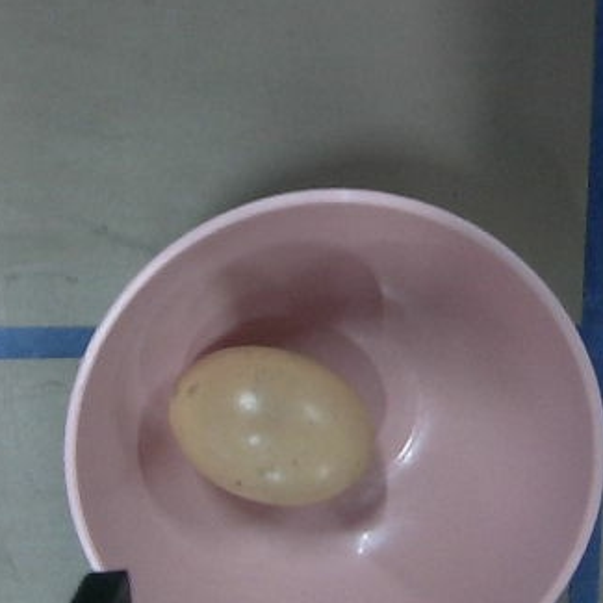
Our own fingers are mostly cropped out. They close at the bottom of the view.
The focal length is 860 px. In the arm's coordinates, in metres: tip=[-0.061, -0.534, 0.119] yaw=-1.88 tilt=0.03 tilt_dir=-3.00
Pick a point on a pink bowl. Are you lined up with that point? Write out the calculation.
Pink bowl: pixel (366, 600)
Spot straight below the gripper: (361, 449)
Offset right in the image: about 0.002 m
Offset up in the image: about -0.048 m
Image right, in the arm's axes = (cos(yaw), sin(yaw)) = (cos(-1.88), sin(-1.88)) = (-0.304, -0.953)
Image up, in the arm's axes = (-sin(yaw), cos(yaw)) = (0.953, -0.304)
Move = offset right * image right + offset up * image up = 0.002 * (-0.304, -0.953) + (-0.048) * (0.953, -0.304) = (-0.046, 0.013) m
Goal = tip + move = (-0.061, -0.534) + (-0.046, 0.013) = (-0.107, -0.521) m
Distance to move = sqrt((-0.046)^2 + 0.013^2) = 0.048 m
Lined up (within 0.02 m)? 0.048 >= 0.02, so no
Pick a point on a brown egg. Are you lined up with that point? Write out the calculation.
Brown egg: pixel (271, 425)
Spot straight below the gripper: (361, 449)
Offset right in the image: about -0.025 m
Offset up in the image: about 0.008 m
Image right, in the arm's axes = (cos(yaw), sin(yaw)) = (cos(-1.88), sin(-1.88)) = (-0.304, -0.953)
Image up, in the arm's axes = (-sin(yaw), cos(yaw)) = (0.953, -0.304)
Move = offset right * image right + offset up * image up = -0.025 * (-0.304, -0.953) + 0.008 * (0.953, -0.304) = (0.015, 0.021) m
Goal = tip + move = (-0.061, -0.534) + (0.015, 0.021) = (-0.046, -0.513) m
Distance to move = sqrt(0.015^2 + 0.021^2) = 0.026 m
Lined up (within 0.02 m)? 0.026 >= 0.02, so no
